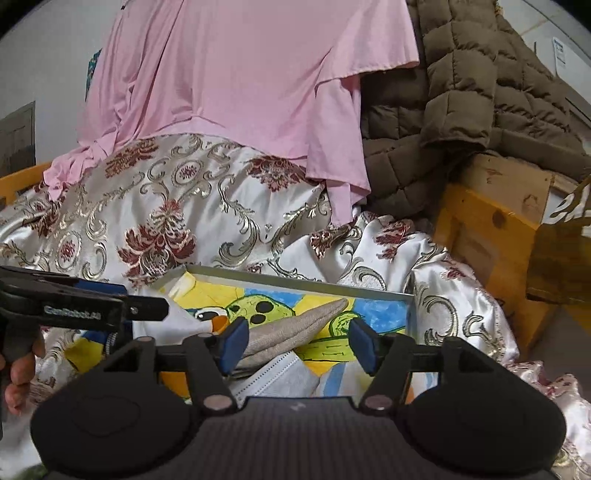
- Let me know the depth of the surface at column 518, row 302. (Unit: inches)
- About 9.3 in.
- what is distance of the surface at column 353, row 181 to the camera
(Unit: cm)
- About 53.1 cm.
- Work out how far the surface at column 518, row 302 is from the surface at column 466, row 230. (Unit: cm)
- About 17.5 cm.
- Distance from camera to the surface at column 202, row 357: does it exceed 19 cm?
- No.
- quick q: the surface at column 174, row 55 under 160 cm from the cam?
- Yes.
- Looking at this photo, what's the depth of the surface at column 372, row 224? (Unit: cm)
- About 48.0 cm.
